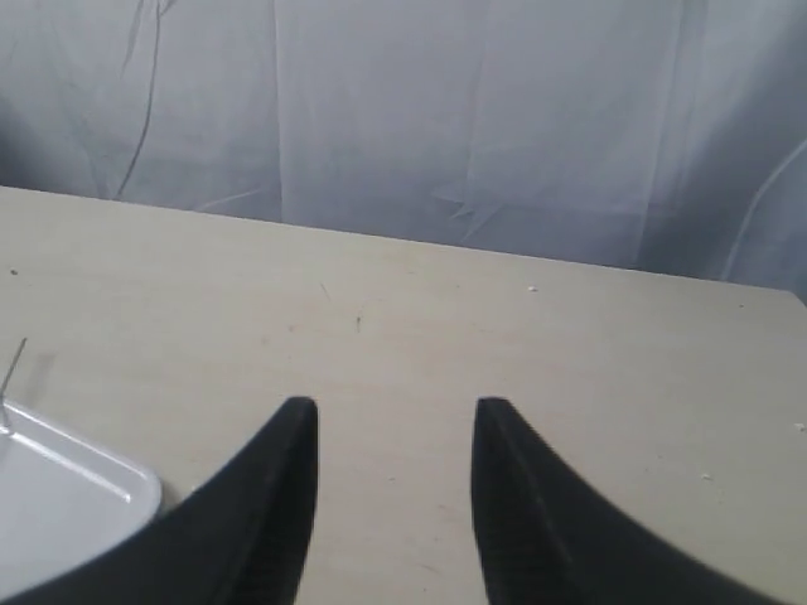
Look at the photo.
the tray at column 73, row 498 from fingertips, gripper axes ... 17.9 centimeters to the left / 16.5 centimeters down / 18.3 centimeters forward
